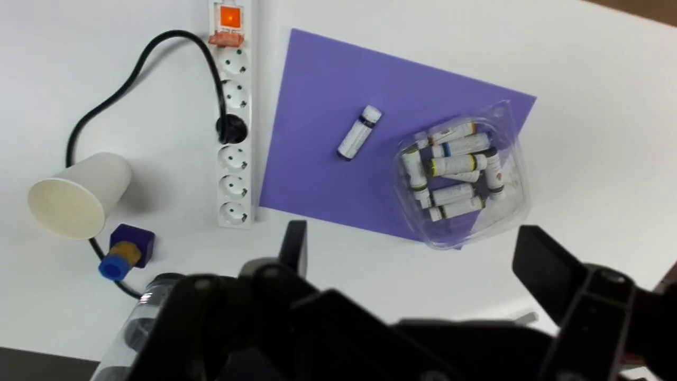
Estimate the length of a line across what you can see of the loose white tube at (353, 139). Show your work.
True size ≈ 7.8 cm
Edge pixels: (342, 157), (375, 108)
Size in the image = √((375 − 342)² + (157 − 108)²) = 59 px
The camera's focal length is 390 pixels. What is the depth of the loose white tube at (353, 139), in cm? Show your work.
Distance from the camera = focal length × true size ÷ size in the image = 390 × 7.8 ÷ 59 = 51.6 cm
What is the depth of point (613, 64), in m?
0.491
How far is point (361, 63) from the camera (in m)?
0.487
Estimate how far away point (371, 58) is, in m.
0.485
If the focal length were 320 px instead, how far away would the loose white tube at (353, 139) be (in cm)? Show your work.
Distance from the camera = focal length × true size ÷ size in the image = 320 × 7.8 ÷ 59 = 42.3 cm
